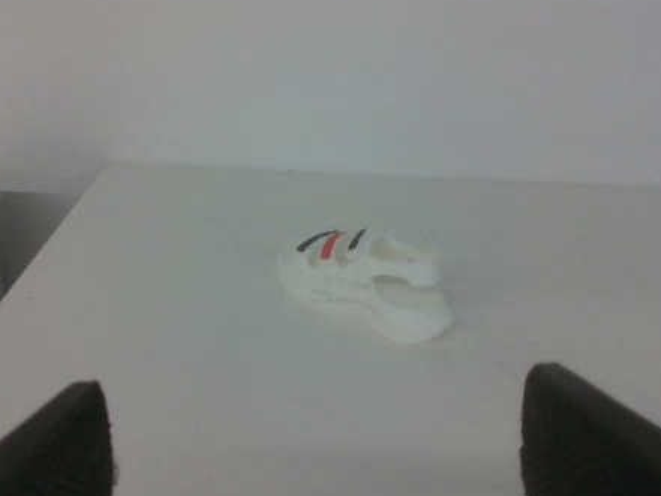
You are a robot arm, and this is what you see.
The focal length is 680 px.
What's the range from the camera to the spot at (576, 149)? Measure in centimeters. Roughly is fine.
approx. 63cm
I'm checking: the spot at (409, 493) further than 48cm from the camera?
no
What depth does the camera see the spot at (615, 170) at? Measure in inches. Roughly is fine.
approx. 25in
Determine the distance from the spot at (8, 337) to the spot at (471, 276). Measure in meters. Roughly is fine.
approx. 0.31m
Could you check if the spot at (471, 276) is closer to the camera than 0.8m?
yes
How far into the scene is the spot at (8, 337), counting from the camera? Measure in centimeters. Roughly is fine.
approx. 40cm
